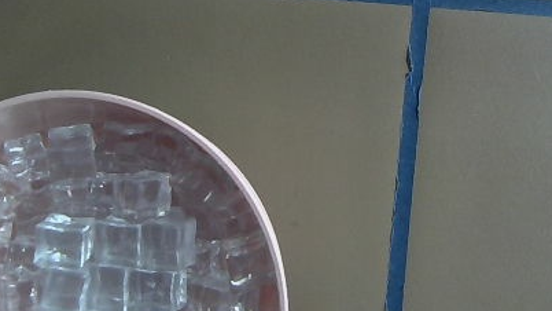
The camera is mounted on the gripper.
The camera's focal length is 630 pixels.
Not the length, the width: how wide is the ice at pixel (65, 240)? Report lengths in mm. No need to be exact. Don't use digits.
twenty-nine millimetres
